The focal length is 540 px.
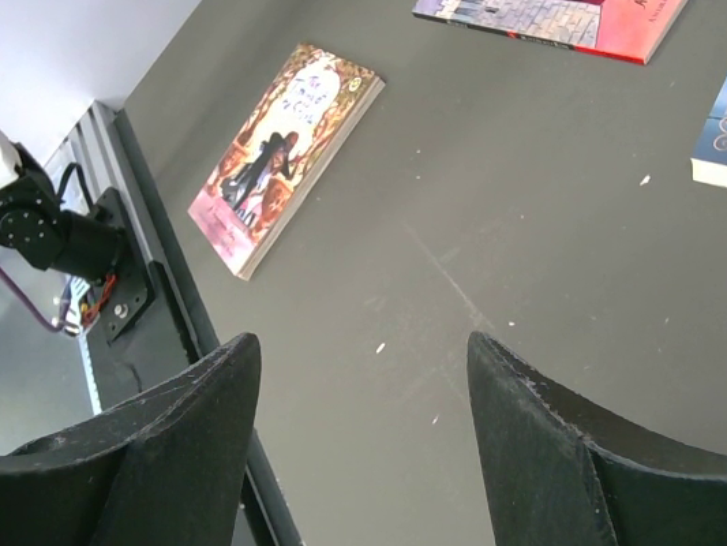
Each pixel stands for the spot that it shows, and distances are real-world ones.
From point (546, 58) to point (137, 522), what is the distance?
1.174 ft

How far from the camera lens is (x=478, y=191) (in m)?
0.34

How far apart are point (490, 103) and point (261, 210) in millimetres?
203

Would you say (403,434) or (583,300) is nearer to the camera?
(583,300)

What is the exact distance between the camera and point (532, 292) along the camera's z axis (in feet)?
1.00

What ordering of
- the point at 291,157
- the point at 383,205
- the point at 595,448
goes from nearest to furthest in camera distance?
the point at 595,448, the point at 383,205, the point at 291,157

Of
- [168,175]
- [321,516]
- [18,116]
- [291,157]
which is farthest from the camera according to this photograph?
[18,116]

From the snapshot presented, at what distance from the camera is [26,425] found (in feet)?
1.92

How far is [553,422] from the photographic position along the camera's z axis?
0.280 ft

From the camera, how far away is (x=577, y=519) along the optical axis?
0.233ft

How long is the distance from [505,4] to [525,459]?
36.4 centimetres

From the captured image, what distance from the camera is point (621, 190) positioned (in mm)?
291

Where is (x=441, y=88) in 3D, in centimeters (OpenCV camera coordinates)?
(5.7, -13.6, 39.0)

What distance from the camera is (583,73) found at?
326 mm

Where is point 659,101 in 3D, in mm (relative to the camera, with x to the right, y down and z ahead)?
(166, -96, 293)

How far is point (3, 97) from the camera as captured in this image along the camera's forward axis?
0.71 metres

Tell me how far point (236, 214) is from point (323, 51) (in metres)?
0.17

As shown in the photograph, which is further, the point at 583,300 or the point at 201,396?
the point at 583,300

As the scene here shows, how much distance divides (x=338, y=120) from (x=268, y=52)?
6.73 inches

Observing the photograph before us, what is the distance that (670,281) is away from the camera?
263mm

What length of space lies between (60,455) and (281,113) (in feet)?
1.47

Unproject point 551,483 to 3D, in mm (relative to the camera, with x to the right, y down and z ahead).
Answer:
(29, 32, 80)

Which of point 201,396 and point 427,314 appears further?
point 427,314
